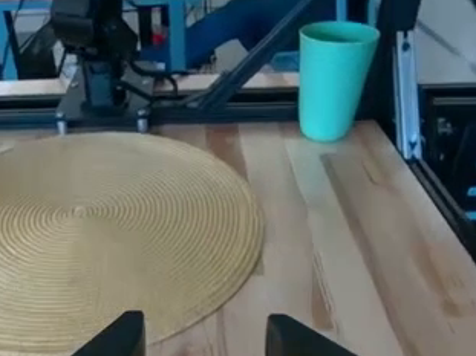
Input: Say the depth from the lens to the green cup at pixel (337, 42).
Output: Relative to the camera, the green cup at pixel (337, 42) sits at a depth of 58.9 cm.
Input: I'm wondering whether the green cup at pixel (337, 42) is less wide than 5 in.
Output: yes
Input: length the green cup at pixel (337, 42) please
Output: The longest measurement of the green cup at pixel (337, 42) is around 13.6 cm.
